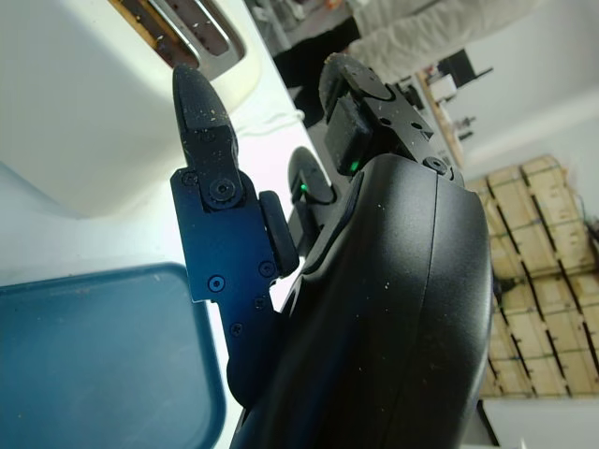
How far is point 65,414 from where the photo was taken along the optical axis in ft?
0.563

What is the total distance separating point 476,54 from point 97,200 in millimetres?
3951

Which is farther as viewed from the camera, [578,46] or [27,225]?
[578,46]

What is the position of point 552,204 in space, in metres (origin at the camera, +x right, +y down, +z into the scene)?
(2.391, -0.137, 2.512)

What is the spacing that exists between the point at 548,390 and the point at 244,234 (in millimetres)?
3502

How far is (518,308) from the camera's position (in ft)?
8.113

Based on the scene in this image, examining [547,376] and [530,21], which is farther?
[530,21]

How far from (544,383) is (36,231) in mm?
3503

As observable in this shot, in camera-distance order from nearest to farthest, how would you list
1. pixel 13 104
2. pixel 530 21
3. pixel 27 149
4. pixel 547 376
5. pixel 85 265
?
pixel 13 104 → pixel 27 149 → pixel 85 265 → pixel 547 376 → pixel 530 21

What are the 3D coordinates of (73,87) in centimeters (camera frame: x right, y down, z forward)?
(-10.9, -6.7, 14.0)

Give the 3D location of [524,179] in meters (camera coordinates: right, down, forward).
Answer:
(2.242, -0.385, 2.655)

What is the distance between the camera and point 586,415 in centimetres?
221.5

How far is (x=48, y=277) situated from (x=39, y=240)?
2.7 centimetres

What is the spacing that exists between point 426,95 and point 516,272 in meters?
2.006

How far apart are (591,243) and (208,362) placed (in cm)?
336.5

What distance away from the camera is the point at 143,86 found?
0.133 meters

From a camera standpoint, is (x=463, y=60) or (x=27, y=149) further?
(x=463, y=60)

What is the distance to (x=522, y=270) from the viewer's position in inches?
101.84

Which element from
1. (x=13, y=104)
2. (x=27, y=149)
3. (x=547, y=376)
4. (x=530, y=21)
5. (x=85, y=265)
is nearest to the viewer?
(x=13, y=104)

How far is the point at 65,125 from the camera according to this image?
15.8 centimetres

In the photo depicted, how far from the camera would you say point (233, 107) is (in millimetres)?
175

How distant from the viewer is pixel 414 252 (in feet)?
0.209

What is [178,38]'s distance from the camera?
0.550 feet
